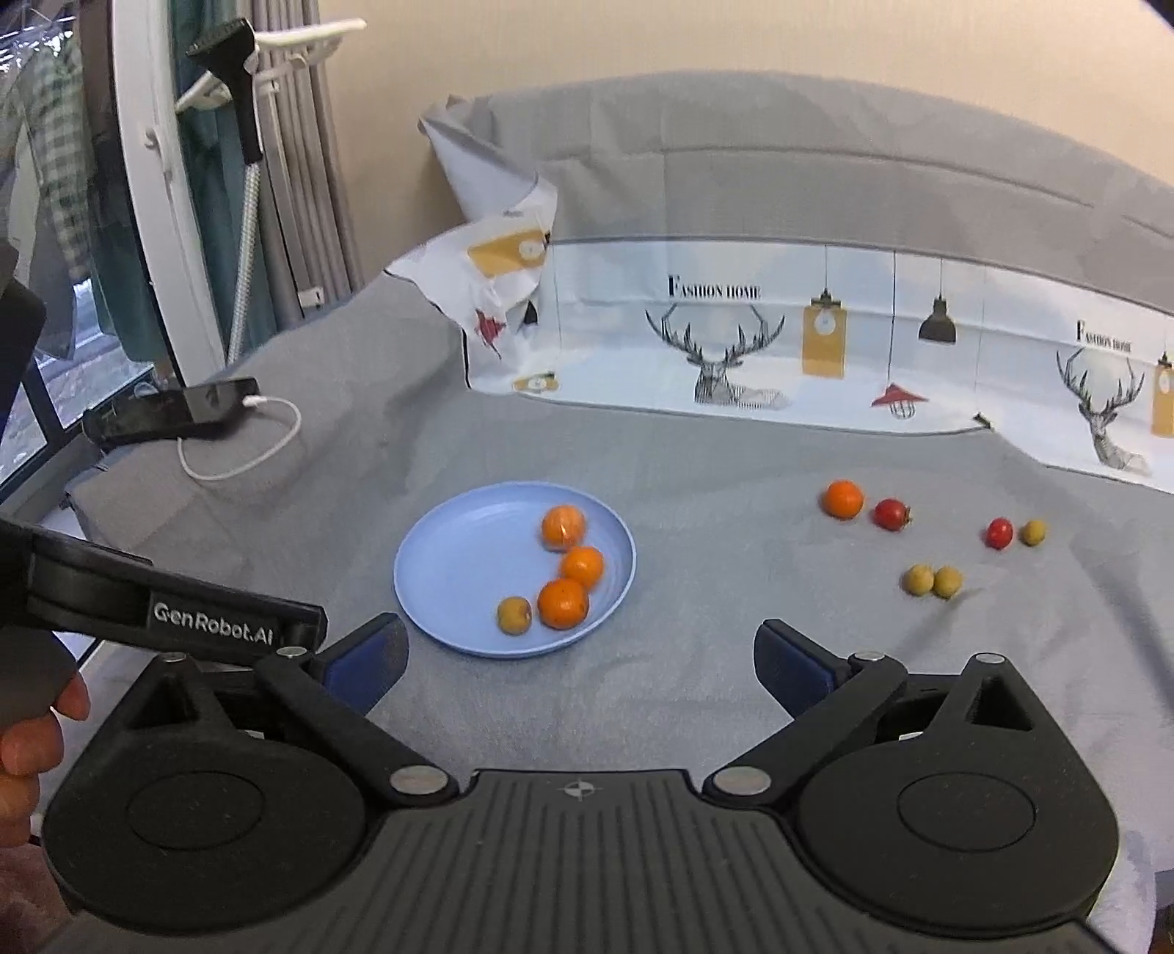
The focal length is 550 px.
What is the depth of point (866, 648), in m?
0.355
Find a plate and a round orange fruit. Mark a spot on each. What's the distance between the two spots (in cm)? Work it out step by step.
Plate: pixel (475, 551), depth ≈ 46.0 cm
Round orange fruit: pixel (564, 525), depth ≈ 45.1 cm
Difference across the image ≈ 8.0 cm
Depth difference = 46.0 - 45.1 = 0.9 cm
Straight-line distance = √(difference across the image² + depth difference²) = √(8.0² + 0.9²) = 8.1 cm
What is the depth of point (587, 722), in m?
0.332
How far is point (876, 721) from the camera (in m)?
0.071
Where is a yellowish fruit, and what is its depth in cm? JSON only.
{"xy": [947, 581], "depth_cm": 37.7}
